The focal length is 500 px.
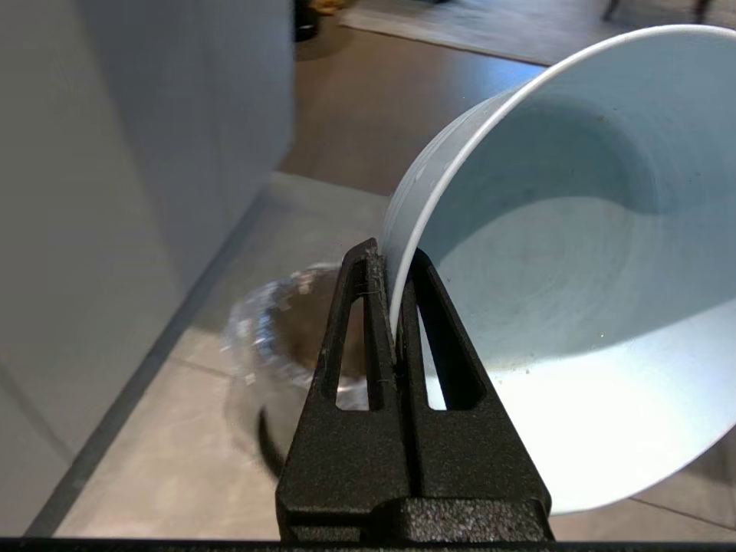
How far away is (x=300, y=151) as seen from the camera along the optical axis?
1.362 meters

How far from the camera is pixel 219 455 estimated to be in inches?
30.59

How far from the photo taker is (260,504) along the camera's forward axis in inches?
28.84

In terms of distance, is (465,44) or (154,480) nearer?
(154,480)

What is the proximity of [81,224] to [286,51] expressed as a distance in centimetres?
60.3

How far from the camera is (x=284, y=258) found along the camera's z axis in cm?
107.6

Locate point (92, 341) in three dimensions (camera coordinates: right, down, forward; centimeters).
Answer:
(-35.1, 8.3, 61.0)

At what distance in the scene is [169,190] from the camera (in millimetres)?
701

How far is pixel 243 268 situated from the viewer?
1.040m

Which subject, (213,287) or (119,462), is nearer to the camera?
(119,462)

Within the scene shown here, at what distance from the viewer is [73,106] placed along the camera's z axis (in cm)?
48.3

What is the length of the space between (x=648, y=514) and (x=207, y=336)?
0.795 meters

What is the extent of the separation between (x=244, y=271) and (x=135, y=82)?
0.516 metres

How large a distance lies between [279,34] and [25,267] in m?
0.655

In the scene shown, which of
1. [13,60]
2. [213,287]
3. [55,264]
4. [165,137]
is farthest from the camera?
[213,287]

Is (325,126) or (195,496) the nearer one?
(195,496)

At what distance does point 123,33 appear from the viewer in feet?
1.730

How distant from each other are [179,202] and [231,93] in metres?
0.210

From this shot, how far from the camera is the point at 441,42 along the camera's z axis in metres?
1.972

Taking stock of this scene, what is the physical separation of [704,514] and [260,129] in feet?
3.283

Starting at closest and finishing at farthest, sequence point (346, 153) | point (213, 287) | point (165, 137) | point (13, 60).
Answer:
point (13, 60) < point (165, 137) < point (213, 287) < point (346, 153)

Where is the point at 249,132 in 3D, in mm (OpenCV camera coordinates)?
(-222, -266, 912)

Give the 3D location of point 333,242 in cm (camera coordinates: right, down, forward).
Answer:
(-8.2, -7.5, 112.8)
